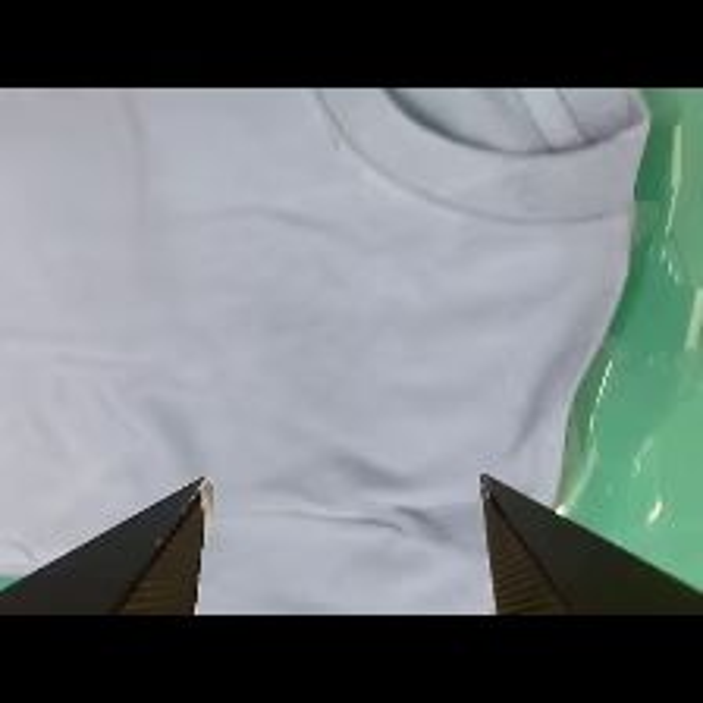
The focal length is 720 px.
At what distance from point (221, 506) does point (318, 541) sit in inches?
1.93

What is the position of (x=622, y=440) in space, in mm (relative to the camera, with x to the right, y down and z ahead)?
(120, 19, 272)

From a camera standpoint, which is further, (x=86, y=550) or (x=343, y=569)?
(x=343, y=569)

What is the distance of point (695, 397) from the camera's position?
258 millimetres

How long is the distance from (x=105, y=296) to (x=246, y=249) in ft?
0.24

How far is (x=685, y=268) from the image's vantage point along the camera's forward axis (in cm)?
24.8

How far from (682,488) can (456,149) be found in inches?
5.94

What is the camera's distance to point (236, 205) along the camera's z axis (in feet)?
0.96

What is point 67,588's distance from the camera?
0.366 ft

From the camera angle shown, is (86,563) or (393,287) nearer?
(86,563)

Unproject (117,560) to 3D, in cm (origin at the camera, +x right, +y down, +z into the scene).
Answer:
(-3.2, 2.9, 12.2)

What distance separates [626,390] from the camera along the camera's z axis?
10.48 inches

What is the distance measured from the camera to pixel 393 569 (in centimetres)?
32.2

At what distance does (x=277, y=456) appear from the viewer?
12.62 inches

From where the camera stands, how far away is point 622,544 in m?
0.28

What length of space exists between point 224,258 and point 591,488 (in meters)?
0.17

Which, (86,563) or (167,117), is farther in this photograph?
(167,117)

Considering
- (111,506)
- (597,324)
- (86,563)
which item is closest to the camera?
(86,563)

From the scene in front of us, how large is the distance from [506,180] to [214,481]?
0.18 meters

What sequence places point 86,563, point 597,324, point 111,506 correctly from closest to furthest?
1. point 86,563
2. point 597,324
3. point 111,506

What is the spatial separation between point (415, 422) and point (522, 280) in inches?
2.75

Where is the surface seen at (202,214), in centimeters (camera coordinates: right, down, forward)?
(-4.3, -7.3, 30.0)

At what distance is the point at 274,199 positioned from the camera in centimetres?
28.8
